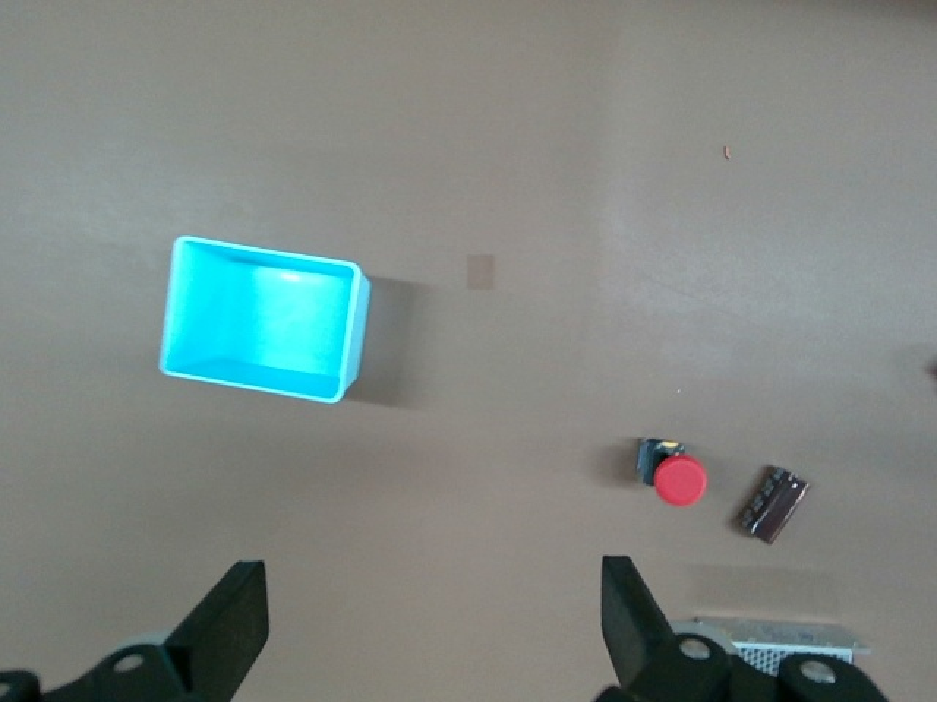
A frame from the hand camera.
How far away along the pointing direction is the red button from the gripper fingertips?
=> 249 mm
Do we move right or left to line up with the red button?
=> right
